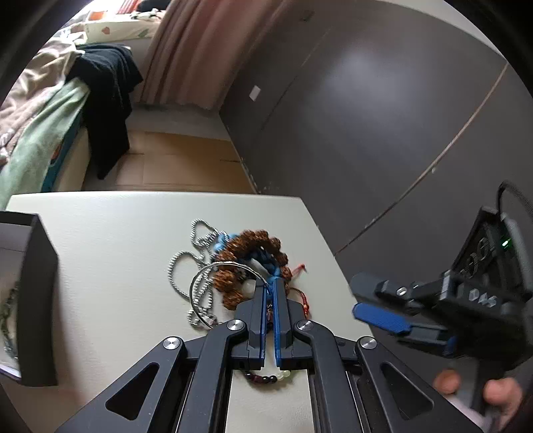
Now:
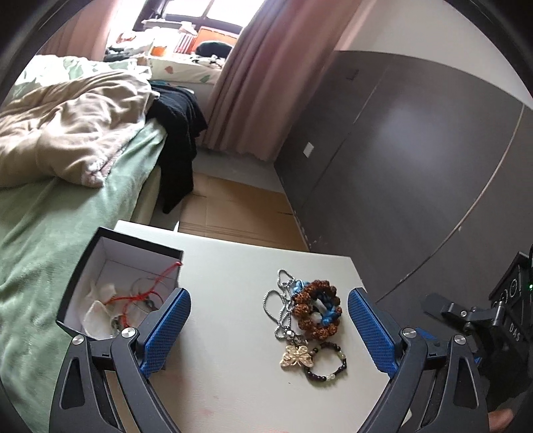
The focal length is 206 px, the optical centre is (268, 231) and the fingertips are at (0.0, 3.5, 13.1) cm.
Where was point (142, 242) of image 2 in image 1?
[15, 215]
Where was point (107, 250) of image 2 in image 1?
out of view
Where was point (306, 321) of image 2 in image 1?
[232, 297]
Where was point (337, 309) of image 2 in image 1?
[284, 272]
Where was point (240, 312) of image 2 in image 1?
[134, 291]
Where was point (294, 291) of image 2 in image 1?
[215, 250]
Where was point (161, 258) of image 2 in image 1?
[22, 230]
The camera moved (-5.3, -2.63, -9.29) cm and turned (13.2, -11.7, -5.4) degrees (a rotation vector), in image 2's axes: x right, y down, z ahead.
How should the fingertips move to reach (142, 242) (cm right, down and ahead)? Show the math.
In image 1: (15, 215)
Lens distortion: too large to triangulate
Estimated depth: about 18.4 cm
Right of the camera: about -13.0 cm
Down from the camera: about 1.1 cm
From the fingertips = (right, down, depth) - fingertips = (-13.0, 1.1, 18.4) - (0.0, 3.5, 13.1) = (-13.0, -2.4, 5.3) cm
Between the fingers? no
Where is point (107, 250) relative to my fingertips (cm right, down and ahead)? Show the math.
In image 1: out of view, so can't triangulate
Estimated depth: about 18.4 cm
Right of the camera: about -18.6 cm
Down from the camera: about 2.2 cm
From the fingertips = (right, down, depth) - fingertips = (-18.6, 2.2, 18.4) - (0.0, 3.5, 13.1) = (-18.6, -1.3, 5.3) cm
Between the fingers? no
